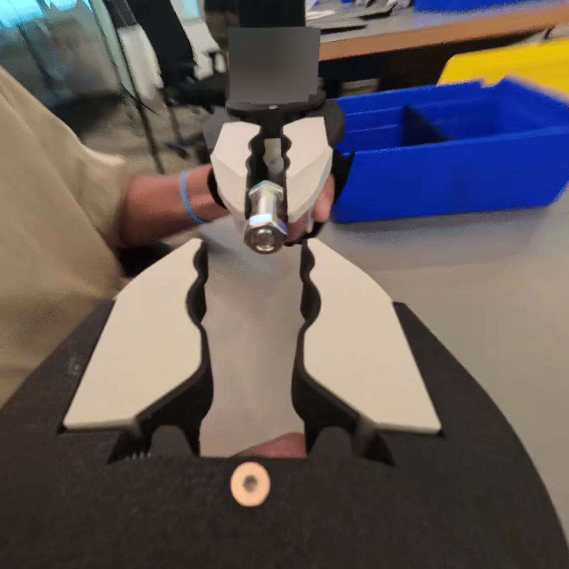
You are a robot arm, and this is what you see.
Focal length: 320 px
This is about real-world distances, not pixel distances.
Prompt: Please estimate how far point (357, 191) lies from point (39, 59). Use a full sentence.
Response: The actual distance between point (357, 191) and point (39, 59) is close to 472.1 cm.

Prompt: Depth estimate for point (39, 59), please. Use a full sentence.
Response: The camera is separated from point (39, 59) by 318.7 cm.

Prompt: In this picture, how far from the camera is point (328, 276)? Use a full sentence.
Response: Measured from the camera, point (328, 276) is 10.5 cm away.

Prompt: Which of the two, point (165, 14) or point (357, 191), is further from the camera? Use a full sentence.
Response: Of point (165, 14) and point (357, 191), the more distant from the viewpoint is point (165, 14).

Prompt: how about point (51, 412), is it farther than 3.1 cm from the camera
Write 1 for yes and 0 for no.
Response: 1

